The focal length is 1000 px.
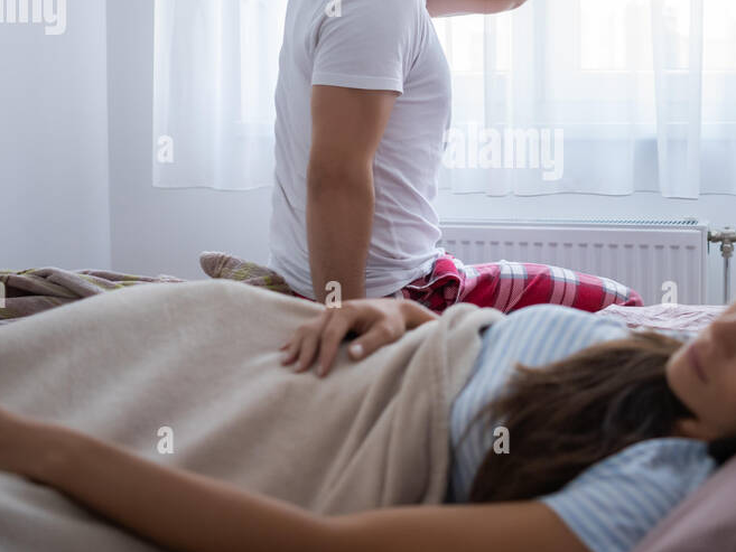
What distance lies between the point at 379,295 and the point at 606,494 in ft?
3.13

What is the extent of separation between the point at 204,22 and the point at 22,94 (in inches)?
20.6

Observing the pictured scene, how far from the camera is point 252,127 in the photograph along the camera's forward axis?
9.28 ft

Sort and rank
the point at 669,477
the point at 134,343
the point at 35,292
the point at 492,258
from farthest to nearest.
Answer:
the point at 492,258 → the point at 35,292 → the point at 134,343 → the point at 669,477

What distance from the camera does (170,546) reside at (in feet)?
2.67

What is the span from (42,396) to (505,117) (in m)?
1.77

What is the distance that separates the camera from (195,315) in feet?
3.61

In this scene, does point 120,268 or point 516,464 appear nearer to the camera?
point 516,464

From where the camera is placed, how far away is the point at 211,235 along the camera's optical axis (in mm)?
3088

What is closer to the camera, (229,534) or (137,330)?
(229,534)

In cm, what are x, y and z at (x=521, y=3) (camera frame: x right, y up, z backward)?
(36, 63, -227)

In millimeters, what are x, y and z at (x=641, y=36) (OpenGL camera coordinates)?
(685, 602, -2422)

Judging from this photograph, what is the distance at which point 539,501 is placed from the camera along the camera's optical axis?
77cm

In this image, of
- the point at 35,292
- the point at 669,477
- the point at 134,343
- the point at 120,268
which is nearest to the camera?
the point at 669,477

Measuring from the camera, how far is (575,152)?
253 centimetres

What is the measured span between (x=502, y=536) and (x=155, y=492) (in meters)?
0.27

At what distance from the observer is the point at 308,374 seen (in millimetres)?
1001

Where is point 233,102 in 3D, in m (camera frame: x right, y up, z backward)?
(-0.37, 0.48, -2.81)

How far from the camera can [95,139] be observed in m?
3.11

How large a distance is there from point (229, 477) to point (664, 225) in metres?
1.73

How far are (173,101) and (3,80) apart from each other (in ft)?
1.42

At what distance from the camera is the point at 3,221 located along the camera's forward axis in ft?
9.37

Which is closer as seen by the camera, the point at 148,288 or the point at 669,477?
the point at 669,477
